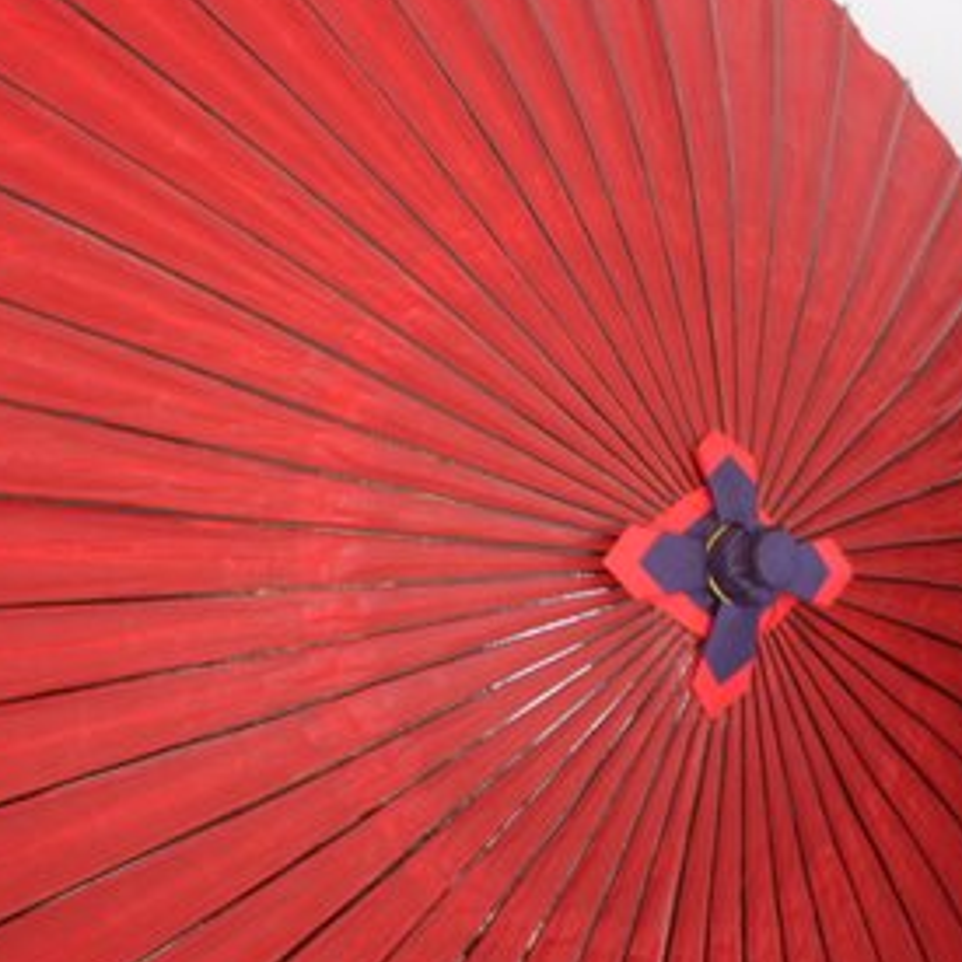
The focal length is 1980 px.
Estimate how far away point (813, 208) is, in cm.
104.1
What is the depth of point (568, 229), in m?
0.968
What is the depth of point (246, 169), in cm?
92.9
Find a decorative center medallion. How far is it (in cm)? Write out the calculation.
Position in the image: (725, 571)
Endpoints: (704, 439), (746, 690)
Apparent size = sqrt((746 - 704)^2 + (690 - 439)^2) = 254 px
Real size ≈ 12.0 cm
Depth = focal length * real size / apparent size = 1980 * 12.0 / 254 = 93.5 cm
